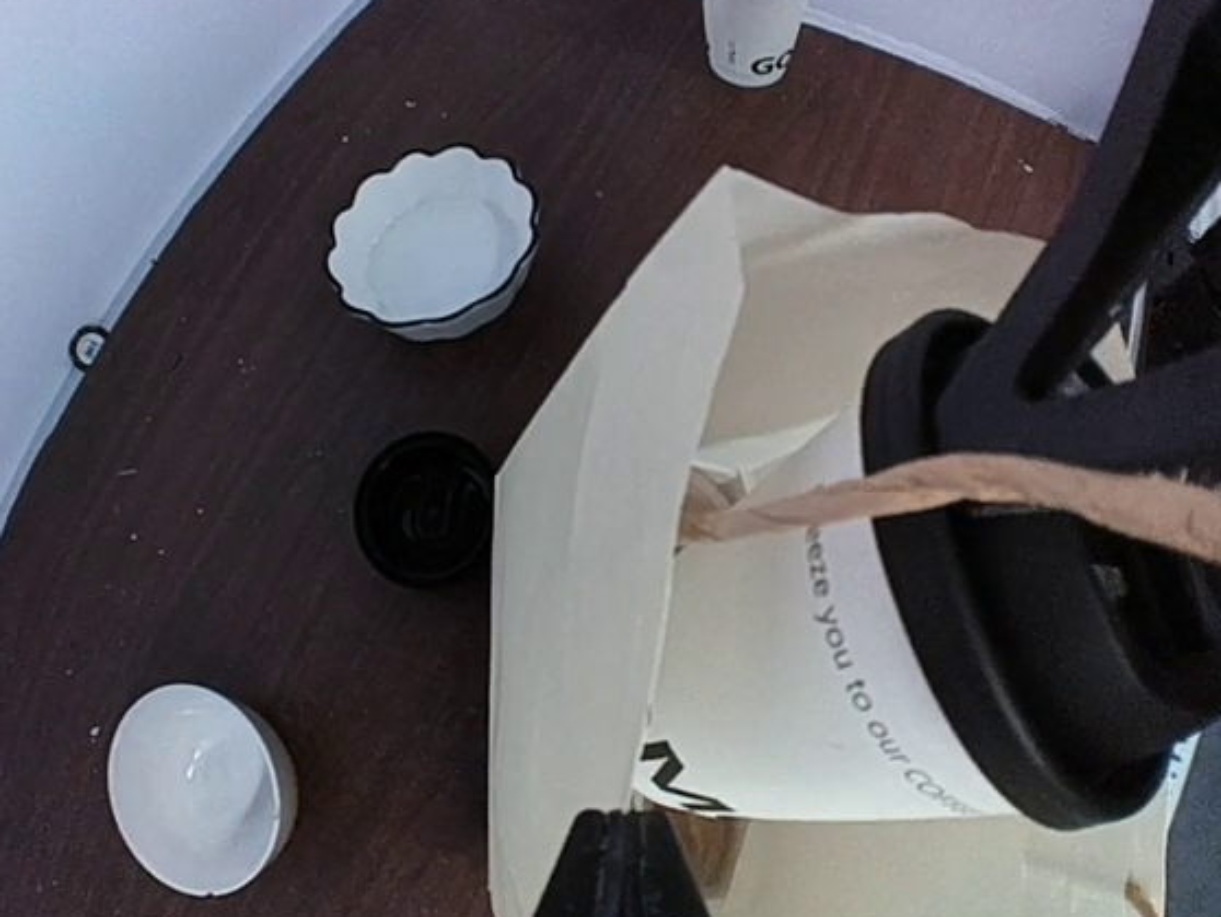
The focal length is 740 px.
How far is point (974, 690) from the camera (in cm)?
7.9
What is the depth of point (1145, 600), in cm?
8.4
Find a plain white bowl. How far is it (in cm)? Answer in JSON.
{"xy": [204, 788], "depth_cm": 36.1}
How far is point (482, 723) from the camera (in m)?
0.39
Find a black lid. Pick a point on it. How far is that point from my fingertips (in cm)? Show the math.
Where the fingertips would meet: at (622, 843), depth ~ 9.3 cm
Black lid: at (423, 515), depth ~ 41.5 cm
Ahead = object depth - fingertip depth = 41.5 - 9.3 = 32.2 cm
Right of the fingertips ~ -11.1 cm
Down from the fingertips ~ -2.2 cm
Distance = sqrt(ahead**2 + right**2 + down**2) = sqrt(32.2**2 + (-11.1)**2 + (-2.2)**2) = 34.1 cm
